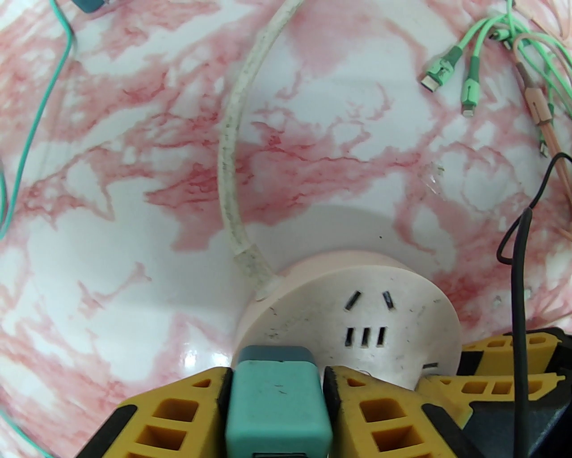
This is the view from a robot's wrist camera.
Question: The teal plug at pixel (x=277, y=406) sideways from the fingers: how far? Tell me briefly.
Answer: Estimate: 0.4 centimetres right.

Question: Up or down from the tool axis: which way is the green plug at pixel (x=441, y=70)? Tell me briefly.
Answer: It's up in the gripper's frame.

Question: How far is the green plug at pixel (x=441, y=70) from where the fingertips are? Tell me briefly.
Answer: Around 15.0 centimetres to the green plug at pixel (x=441, y=70).

